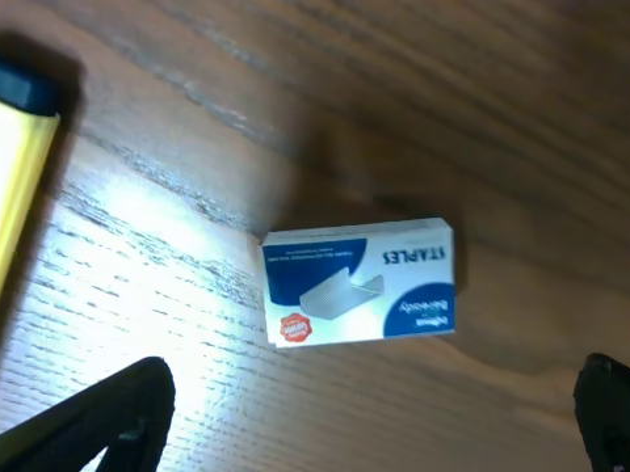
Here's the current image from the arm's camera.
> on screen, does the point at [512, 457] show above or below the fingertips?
below
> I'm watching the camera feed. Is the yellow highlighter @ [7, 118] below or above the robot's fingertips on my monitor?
above
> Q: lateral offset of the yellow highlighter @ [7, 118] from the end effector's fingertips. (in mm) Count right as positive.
-83
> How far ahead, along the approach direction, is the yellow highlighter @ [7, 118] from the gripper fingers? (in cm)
2.7
